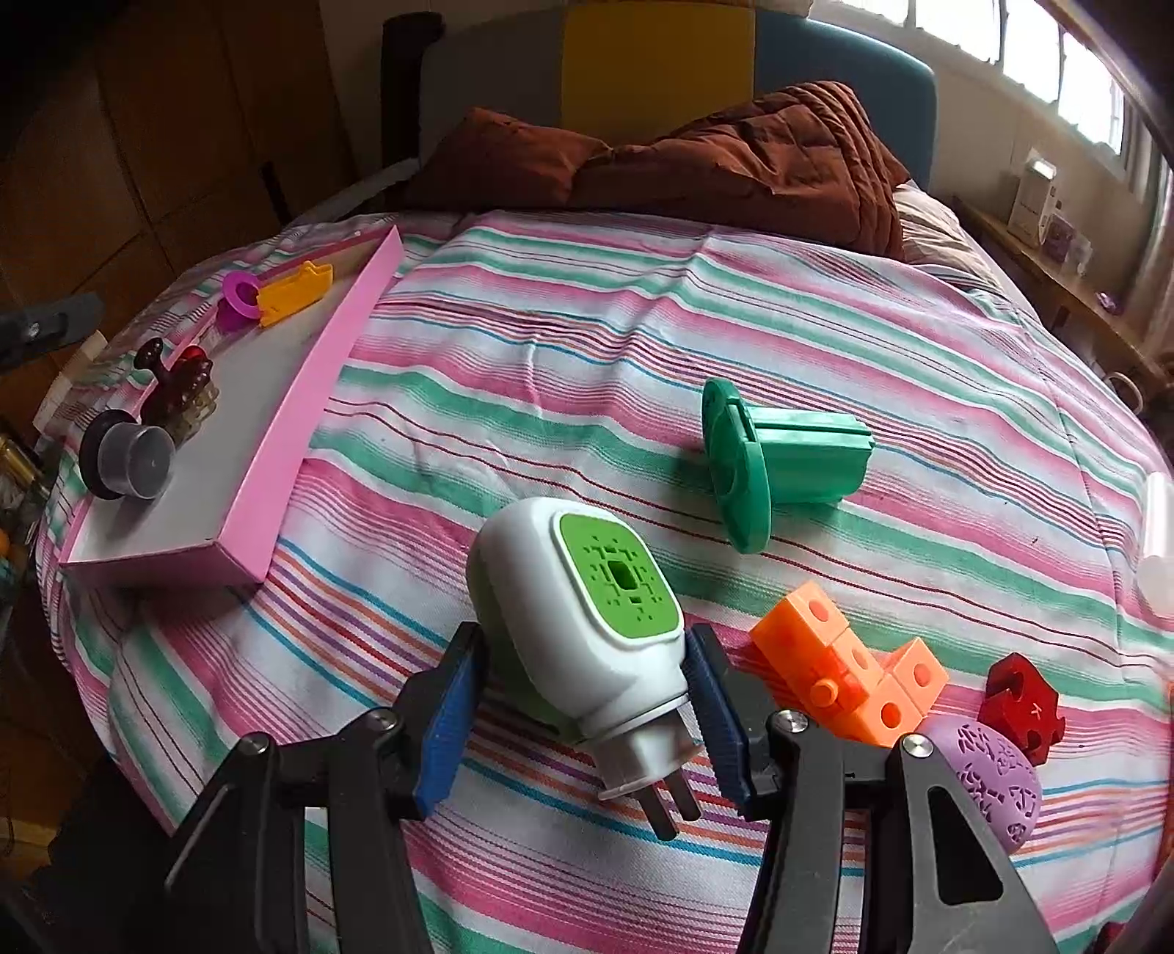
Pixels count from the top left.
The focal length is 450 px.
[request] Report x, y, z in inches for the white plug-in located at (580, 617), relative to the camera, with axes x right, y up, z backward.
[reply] (0.0, -0.8, -3.6)
